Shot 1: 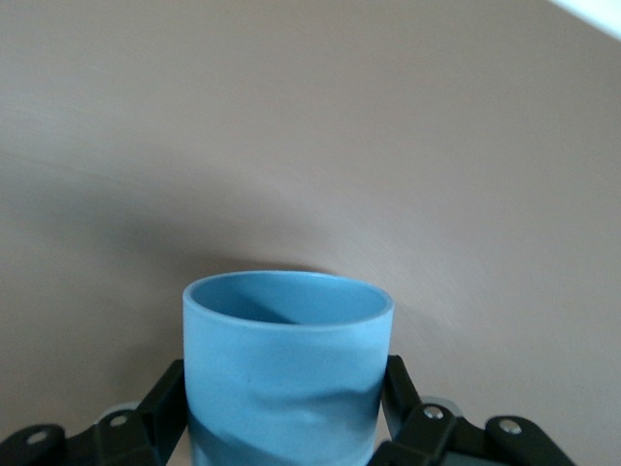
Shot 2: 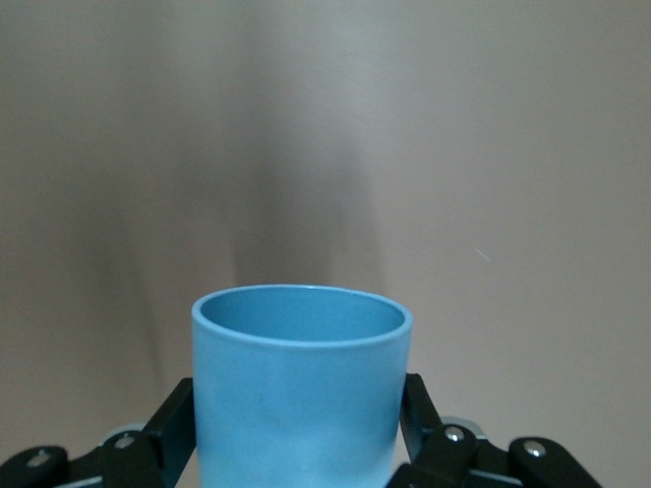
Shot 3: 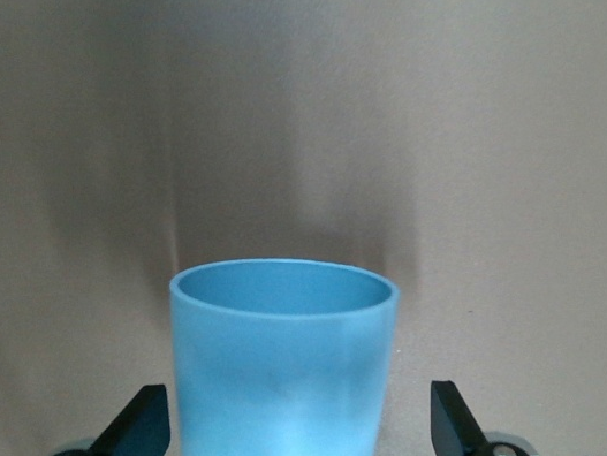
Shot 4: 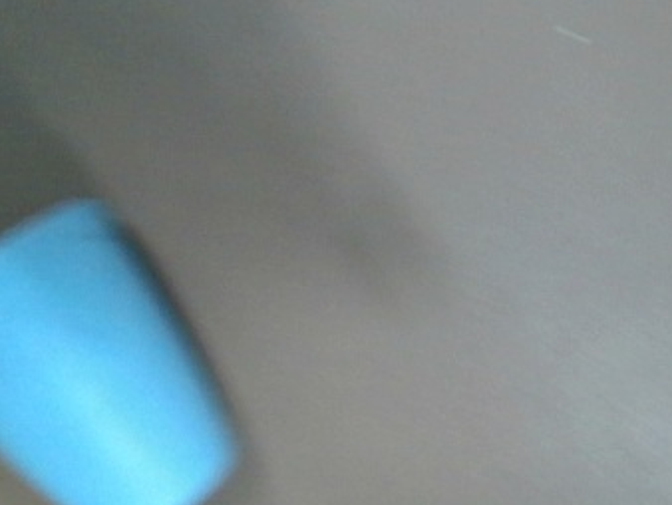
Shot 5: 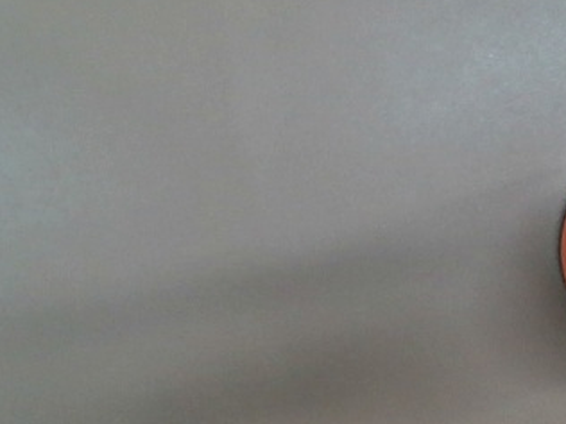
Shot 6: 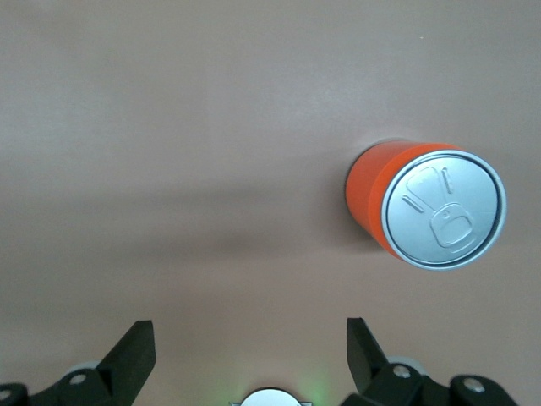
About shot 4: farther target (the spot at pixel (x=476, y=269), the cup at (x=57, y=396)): the spot at pixel (x=476, y=269)
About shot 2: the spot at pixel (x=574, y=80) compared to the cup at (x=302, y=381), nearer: the cup at (x=302, y=381)
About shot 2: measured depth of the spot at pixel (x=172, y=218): 12.0 inches
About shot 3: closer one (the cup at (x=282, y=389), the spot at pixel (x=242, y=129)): the cup at (x=282, y=389)
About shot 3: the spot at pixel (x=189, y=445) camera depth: 5.6 inches
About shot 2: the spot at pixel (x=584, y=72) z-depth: 11.7 inches
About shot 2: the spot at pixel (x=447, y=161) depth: 11.8 inches
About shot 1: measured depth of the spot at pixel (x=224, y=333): 4.5 inches
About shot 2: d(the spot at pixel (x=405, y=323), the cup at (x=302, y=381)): 2.0 inches
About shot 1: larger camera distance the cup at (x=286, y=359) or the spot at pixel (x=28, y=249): the spot at pixel (x=28, y=249)
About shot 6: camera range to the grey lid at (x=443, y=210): 17.0 inches
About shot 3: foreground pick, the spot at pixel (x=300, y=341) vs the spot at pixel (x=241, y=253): the spot at pixel (x=300, y=341)
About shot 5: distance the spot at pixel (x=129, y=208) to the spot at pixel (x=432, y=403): 12.9 inches
